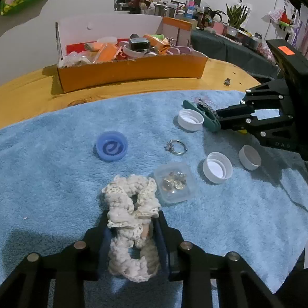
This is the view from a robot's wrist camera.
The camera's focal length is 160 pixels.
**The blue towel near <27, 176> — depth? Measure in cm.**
It's roughly 13.9 centimetres from the lens.

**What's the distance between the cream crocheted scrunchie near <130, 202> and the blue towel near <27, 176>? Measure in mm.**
Close to 110 millimetres.

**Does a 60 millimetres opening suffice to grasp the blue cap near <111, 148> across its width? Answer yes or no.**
Yes.

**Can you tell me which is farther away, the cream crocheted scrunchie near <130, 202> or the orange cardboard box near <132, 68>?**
The orange cardboard box is more distant.

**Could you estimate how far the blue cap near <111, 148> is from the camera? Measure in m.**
Looks like 0.159 metres.

